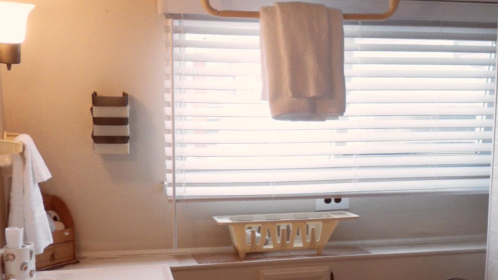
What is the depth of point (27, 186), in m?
2.298
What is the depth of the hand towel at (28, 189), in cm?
236.5
